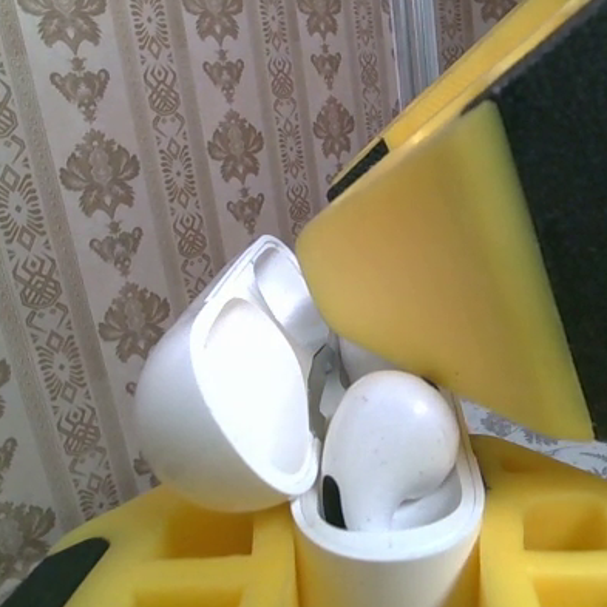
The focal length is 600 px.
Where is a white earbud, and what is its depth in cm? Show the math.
Position in the image: (391, 440)
Edge pixels: (337, 488), (440, 396)
Span in the image = √((440 - 337)² + (488 - 396)²) = 138 px
True span ≈ 1.4 cm
Depth = focal length · true span / span in the image = 600 · 1.4 / 138 = 6.1 cm
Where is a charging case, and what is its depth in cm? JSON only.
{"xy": [230, 439], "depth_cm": 5.4}
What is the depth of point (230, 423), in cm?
5.5
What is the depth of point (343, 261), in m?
0.072
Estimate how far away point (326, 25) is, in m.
0.678
